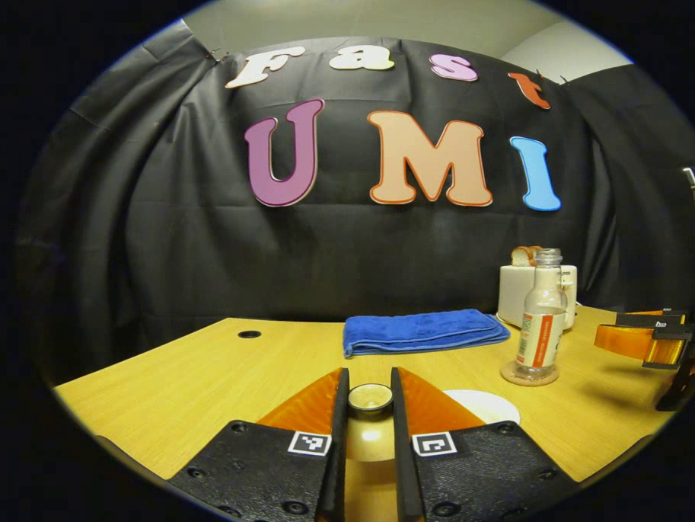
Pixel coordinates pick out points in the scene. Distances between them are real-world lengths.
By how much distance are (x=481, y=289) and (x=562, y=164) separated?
0.595 metres

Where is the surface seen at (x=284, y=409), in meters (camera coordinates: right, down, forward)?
(-0.032, 0.080, 0.094)

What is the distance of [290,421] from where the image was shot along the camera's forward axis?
83 millimetres

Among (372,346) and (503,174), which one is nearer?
(372,346)

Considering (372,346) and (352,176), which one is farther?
(352,176)

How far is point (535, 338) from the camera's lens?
211 mm

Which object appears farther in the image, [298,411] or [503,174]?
[503,174]

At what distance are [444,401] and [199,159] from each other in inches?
32.53

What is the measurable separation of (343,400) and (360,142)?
0.653 meters

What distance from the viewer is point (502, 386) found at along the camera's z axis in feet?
0.723

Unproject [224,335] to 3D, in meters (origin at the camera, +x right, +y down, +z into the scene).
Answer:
(-0.280, 0.188, 0.478)

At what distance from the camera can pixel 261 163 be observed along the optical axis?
600 millimetres

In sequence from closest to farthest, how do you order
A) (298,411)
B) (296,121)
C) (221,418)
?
(298,411) < (221,418) < (296,121)

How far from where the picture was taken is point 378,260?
0.606 meters

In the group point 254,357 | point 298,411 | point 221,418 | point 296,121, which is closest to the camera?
point 298,411

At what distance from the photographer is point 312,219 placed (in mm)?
612

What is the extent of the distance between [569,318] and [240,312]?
82.4 centimetres

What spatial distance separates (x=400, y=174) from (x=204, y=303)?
682mm

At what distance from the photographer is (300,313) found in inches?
25.02

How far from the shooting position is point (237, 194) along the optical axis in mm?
620

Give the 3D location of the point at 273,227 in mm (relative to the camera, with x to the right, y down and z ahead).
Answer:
(-197, -101, 623)

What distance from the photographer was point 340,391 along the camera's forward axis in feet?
0.383

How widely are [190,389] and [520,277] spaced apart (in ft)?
2.114
